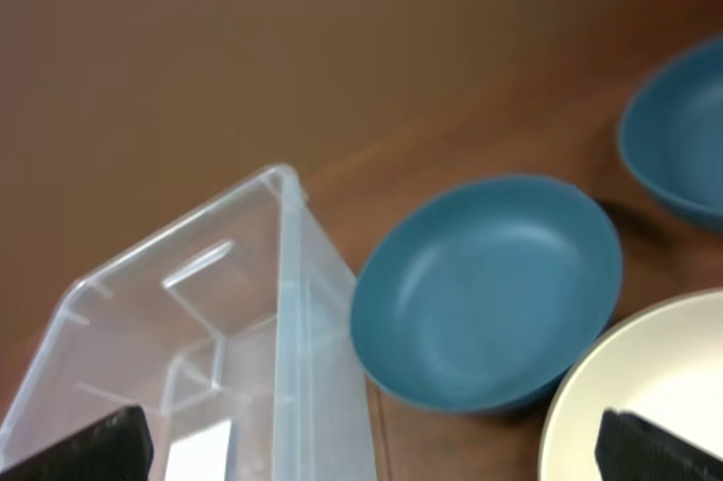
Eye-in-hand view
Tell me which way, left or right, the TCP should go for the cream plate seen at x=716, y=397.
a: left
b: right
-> b: right
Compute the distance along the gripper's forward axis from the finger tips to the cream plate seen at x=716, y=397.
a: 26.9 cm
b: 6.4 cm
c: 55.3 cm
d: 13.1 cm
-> d: 13.1 cm
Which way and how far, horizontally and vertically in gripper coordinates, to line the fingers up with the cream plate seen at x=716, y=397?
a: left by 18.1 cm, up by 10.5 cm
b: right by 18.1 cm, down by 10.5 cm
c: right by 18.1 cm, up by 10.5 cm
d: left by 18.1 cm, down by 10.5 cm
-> b: right by 18.1 cm, down by 10.5 cm
